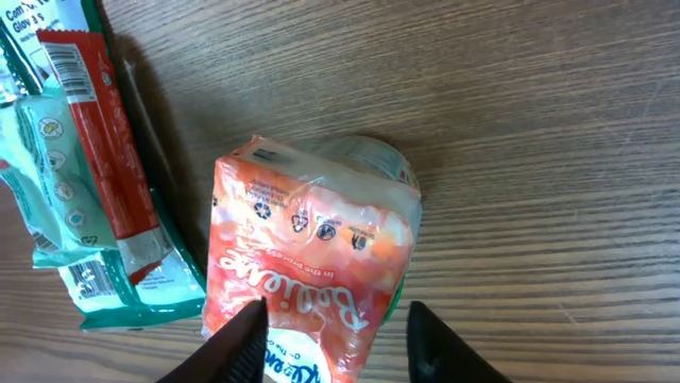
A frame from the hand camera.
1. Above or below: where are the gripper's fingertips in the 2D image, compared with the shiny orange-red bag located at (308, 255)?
below
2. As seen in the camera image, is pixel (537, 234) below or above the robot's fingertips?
above
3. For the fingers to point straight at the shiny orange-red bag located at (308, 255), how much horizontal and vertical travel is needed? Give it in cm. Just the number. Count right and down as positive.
(-0.7, -2.1)
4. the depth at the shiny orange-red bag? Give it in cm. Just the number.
8.5
